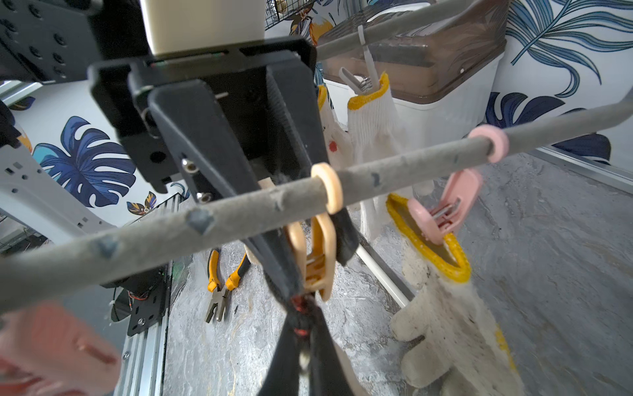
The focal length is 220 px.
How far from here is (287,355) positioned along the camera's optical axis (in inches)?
2.67

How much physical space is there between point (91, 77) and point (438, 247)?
17.7 cm

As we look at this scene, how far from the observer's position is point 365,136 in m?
0.23

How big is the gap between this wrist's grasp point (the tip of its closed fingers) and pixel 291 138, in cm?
7.3

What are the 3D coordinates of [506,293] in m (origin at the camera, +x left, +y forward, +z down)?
(-0.248, 0.274, 0.115)

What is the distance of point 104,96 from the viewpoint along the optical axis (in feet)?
0.30

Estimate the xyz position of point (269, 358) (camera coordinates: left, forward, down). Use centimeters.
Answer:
(5.4, 31.9, 22.1)

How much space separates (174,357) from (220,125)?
0.45 metres

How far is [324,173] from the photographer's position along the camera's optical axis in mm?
62

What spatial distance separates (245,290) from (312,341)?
0.37 meters

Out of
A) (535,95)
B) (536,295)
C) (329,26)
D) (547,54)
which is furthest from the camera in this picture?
(329,26)

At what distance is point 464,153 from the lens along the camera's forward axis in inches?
2.92

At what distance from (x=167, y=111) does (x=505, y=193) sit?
45.8cm

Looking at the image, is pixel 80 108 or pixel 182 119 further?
pixel 80 108

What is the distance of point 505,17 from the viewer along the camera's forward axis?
347mm

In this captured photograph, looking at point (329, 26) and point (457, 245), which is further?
point (329, 26)

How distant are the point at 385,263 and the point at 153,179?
1.074ft

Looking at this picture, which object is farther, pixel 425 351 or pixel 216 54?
pixel 425 351

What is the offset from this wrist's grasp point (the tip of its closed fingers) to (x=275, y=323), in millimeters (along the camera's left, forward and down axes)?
(51, 254, 139)

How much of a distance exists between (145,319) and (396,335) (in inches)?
18.24

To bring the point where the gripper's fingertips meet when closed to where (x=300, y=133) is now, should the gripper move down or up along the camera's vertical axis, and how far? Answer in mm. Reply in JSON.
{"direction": "up", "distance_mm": 74}

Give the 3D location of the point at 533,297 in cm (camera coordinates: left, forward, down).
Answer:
(-27.0, 26.3, 11.4)

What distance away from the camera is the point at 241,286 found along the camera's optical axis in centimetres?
41.6

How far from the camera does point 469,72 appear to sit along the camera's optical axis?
35.4cm

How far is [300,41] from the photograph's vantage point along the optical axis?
12.2cm

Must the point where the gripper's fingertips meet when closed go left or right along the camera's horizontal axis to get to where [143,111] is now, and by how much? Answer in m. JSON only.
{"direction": "left", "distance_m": 0.066}

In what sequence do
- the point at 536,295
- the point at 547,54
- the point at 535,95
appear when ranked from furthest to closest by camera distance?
the point at 535,95, the point at 547,54, the point at 536,295
